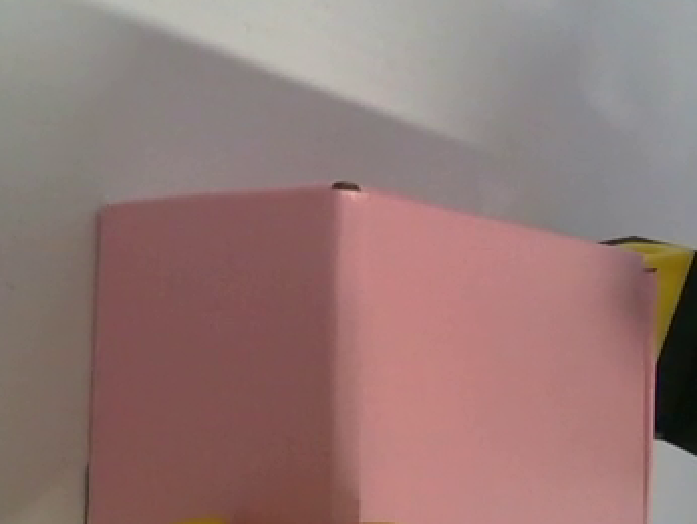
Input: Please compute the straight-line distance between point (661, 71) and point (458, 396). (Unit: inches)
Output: Best guess: 17.9 inches.
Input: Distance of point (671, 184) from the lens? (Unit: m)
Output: That's 0.549 meters.
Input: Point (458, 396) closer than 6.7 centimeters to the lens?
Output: nope
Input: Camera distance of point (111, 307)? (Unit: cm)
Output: Point (111, 307) sits about 11.0 centimeters away.
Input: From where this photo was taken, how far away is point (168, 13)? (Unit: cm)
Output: Point (168, 13) sits about 12.6 centimeters away.
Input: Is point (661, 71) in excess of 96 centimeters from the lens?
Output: nope
